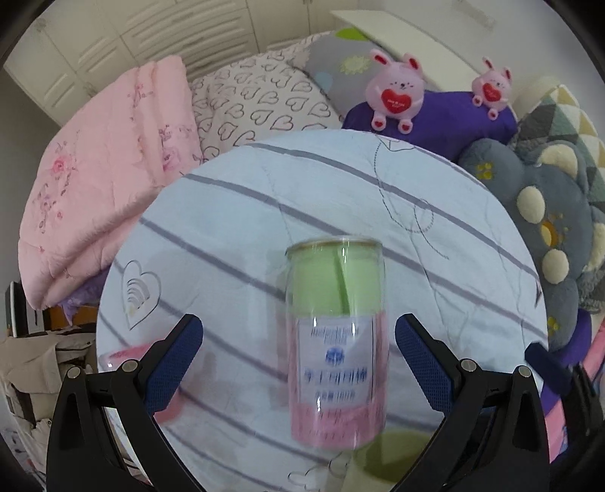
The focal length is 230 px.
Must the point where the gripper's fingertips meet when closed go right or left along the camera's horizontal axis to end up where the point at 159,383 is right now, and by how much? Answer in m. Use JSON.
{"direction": "left", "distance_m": 0.051}

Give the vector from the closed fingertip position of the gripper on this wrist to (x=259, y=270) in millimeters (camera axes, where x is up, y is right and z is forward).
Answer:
(17, -31, 59)

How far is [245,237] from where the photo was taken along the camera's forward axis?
7.77 inches

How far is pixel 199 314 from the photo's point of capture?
7.22 inches

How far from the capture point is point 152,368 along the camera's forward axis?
0.065 m

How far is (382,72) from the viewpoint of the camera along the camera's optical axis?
306 mm

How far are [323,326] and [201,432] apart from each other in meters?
0.173

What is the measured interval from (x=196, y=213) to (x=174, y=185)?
5.3cm

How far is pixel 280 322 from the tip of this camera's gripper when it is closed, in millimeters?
54

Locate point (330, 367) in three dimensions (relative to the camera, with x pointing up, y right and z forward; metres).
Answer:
(-0.063, 0.017, 0.111)

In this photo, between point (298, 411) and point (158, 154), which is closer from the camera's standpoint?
point (298, 411)

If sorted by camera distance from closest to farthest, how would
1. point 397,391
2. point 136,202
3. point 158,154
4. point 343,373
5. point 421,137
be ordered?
point 343,373, point 397,391, point 421,137, point 136,202, point 158,154

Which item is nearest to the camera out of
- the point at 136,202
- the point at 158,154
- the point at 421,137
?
the point at 421,137

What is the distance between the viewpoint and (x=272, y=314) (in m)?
0.179

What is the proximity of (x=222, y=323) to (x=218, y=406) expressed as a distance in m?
0.079

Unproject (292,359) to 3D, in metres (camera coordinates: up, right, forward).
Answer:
(-0.065, -0.003, 0.126)

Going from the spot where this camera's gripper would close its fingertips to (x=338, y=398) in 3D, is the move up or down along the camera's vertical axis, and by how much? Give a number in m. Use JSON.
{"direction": "down", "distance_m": 0.046}

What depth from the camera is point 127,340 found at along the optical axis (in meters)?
0.182

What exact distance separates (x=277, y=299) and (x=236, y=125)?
807mm

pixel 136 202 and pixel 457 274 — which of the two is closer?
pixel 457 274

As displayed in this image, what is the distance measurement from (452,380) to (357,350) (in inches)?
2.33

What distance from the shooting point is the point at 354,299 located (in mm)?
120

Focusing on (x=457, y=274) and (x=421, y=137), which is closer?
(x=457, y=274)

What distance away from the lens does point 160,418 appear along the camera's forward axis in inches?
6.25

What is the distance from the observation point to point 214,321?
0.181m

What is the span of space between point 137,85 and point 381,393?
3.868ft

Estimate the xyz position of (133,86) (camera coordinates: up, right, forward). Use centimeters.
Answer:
(68.1, -69.0, 61.3)
